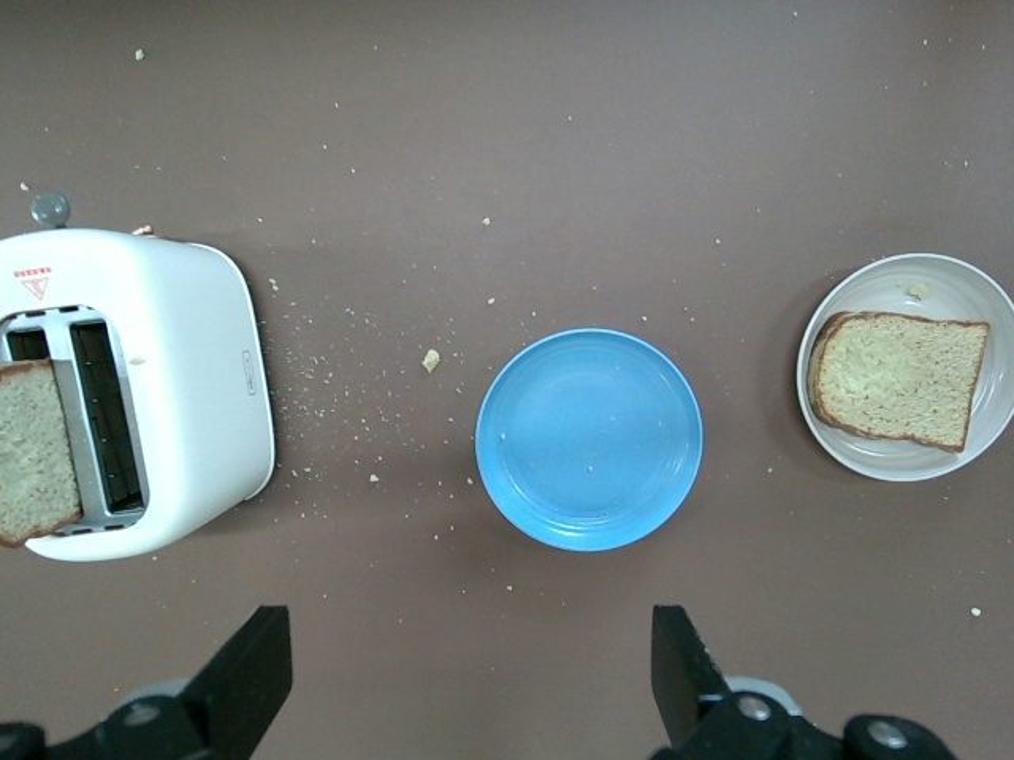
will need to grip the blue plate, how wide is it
around 0.197 m
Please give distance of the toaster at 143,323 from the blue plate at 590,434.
around 0.356 m
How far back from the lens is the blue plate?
around 0.551 m
